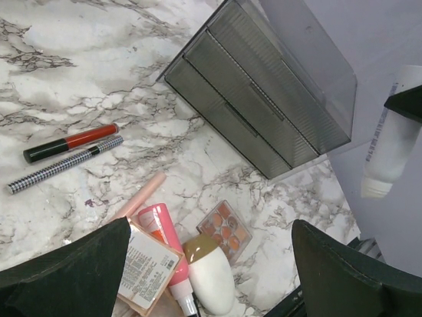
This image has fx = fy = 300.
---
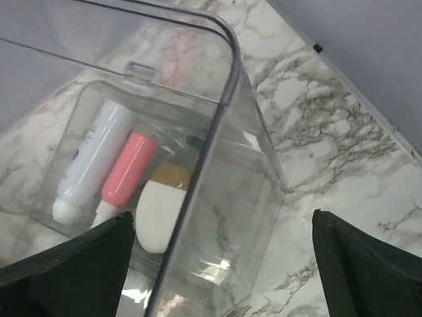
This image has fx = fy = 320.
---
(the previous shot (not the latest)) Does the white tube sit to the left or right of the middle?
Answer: right
